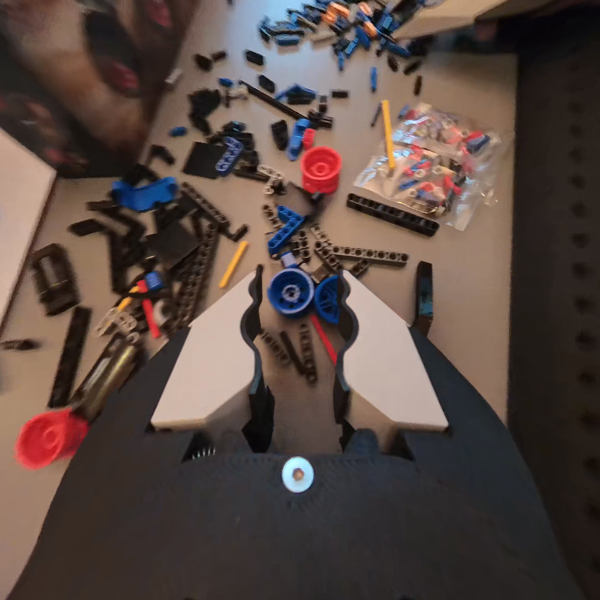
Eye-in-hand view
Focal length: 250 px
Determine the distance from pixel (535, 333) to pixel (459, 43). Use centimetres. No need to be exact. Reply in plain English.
Roughly 27cm.

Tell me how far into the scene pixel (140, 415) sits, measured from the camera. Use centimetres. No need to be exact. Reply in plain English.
Pixel (140, 415) sits about 6cm away.

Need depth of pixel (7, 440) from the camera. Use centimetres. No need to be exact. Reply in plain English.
I'd estimate 17cm.

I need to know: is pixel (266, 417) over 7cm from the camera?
Yes.

